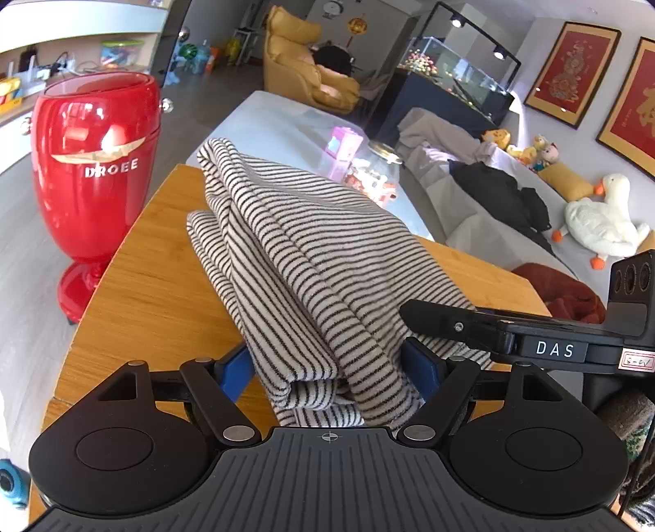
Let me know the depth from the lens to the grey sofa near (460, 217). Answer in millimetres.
1300 millimeters.
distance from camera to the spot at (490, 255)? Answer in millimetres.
1075 millimeters.
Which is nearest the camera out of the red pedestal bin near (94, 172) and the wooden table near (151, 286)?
The wooden table.
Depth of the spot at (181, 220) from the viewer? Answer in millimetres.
225 millimeters.
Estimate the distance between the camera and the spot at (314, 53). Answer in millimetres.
2937 millimeters.
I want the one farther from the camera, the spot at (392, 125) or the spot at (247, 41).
The spot at (247, 41).
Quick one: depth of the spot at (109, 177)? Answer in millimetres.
366 millimeters.
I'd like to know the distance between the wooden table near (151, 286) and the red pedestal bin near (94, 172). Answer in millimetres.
329 millimeters.
